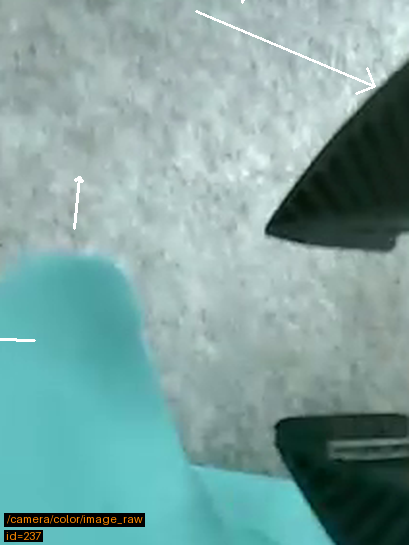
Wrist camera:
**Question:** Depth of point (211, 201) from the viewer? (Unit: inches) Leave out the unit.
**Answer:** 6.8

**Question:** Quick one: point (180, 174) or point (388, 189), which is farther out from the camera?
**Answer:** point (180, 174)

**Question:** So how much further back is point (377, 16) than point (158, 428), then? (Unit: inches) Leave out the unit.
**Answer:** 2.2

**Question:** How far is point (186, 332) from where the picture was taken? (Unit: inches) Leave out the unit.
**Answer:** 6.4

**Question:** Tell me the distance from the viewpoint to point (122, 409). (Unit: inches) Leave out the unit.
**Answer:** 5.9

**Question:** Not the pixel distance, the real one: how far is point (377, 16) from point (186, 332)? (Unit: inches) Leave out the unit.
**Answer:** 3.7

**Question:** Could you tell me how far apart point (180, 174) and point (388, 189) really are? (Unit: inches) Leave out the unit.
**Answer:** 2.7

